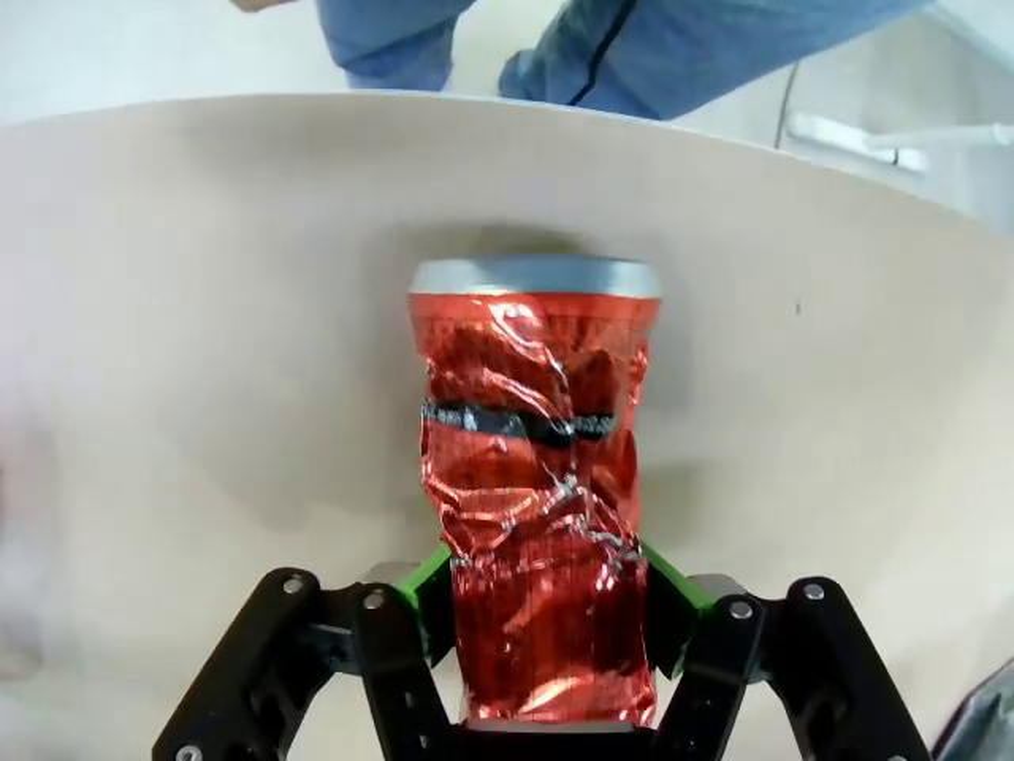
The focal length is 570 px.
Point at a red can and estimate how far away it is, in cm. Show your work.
Location: (533, 341)
Edges: (424, 487), (635, 490)
Size in the image = √((635 - 424)² + (490 - 487)²) = 211 px
Real size ≈ 4.2 cm
Depth = focal length · real size / size in the image = 570 · 4.2 / 211 = 11.3 cm
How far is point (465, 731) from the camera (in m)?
0.080
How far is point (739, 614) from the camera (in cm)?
9.3
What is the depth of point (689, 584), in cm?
10.9
